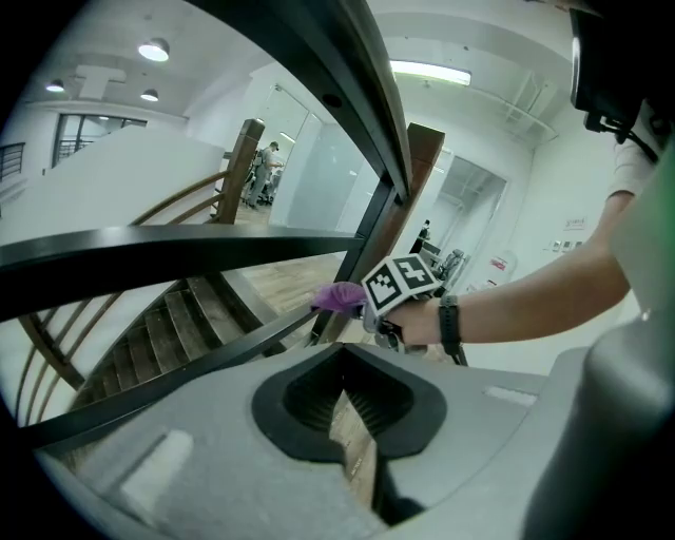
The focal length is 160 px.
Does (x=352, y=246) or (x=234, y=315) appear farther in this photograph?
(x=234, y=315)

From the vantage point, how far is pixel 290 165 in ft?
8.628

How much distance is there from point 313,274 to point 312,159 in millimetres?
2399

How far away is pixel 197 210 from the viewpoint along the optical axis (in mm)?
1034

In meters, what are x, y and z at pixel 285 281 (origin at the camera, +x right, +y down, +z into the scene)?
(-0.528, 0.147, 1.509)

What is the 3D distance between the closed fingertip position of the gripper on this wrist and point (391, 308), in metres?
0.133

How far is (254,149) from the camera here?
1085 millimetres

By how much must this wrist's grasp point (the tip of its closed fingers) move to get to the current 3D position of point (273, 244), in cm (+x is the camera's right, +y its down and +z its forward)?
(-7.3, -7.5, 3.9)

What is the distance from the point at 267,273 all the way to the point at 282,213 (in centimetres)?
205.6

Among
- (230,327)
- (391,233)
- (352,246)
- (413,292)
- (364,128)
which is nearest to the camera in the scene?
(364,128)

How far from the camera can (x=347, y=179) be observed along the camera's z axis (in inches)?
99.76

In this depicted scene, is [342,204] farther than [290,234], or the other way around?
[342,204]

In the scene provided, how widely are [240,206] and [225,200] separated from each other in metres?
2.718

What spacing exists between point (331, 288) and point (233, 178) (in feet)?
4.565

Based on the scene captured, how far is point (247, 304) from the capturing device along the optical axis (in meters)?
1.010

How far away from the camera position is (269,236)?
0.140 meters

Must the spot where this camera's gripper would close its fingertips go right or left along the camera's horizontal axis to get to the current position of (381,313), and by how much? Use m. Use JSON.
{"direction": "right", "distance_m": 0.056}

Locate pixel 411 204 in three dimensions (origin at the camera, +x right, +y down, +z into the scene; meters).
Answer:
(0.274, -0.234, 0.547)

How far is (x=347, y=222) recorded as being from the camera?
104.57 inches

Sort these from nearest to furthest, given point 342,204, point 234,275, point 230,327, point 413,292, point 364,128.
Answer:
point 364,128 < point 413,292 < point 230,327 < point 234,275 < point 342,204

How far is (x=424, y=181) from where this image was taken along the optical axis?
0.514m

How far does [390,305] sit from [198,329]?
1388mm

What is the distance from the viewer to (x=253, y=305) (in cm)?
103.1

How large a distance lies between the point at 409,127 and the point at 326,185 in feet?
8.208

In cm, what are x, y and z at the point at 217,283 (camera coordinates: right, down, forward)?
(-103.8, 14.7, 116.5)

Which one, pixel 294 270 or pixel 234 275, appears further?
pixel 294 270

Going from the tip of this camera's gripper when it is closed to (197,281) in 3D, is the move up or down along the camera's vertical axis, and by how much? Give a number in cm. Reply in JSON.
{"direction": "down", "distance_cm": 7.8}
